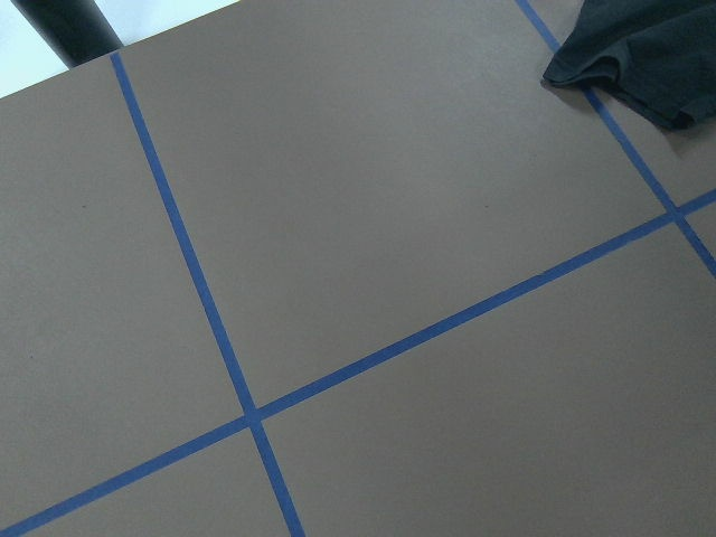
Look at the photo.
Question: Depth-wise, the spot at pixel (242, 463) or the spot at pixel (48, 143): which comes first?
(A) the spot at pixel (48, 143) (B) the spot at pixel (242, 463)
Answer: B

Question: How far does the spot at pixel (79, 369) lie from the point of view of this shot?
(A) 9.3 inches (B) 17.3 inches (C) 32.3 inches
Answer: B

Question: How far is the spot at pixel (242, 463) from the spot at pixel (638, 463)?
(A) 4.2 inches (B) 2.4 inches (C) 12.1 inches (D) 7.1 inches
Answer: C

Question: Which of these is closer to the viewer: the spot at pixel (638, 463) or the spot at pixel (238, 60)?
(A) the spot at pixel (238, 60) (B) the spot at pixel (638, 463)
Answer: B

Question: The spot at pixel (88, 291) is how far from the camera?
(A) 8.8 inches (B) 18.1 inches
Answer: B

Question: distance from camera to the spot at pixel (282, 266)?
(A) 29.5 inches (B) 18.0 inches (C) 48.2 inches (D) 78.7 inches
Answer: B

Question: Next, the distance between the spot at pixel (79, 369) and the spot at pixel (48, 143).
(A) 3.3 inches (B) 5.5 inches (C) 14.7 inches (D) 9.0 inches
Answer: D

